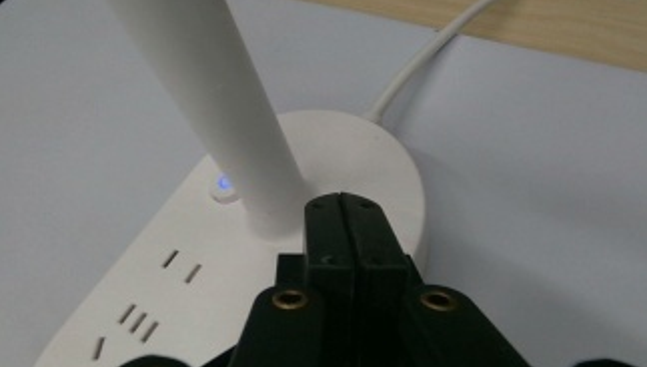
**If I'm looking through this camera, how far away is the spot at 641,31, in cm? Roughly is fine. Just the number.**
23

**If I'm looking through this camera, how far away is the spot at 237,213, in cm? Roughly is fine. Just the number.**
16

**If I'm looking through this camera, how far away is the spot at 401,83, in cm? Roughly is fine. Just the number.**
21

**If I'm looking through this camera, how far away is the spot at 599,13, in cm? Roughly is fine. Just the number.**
24

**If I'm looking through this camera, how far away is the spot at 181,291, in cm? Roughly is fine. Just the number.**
15

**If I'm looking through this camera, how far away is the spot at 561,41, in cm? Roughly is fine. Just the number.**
24

